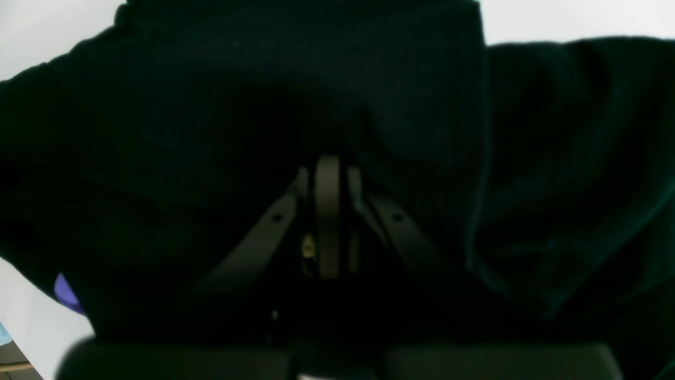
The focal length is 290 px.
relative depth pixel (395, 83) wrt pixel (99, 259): -20mm.
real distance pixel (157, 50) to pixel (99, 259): 93mm.
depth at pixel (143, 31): 122mm.
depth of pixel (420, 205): 109mm.
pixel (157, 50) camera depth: 116mm.
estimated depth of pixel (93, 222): 127mm.
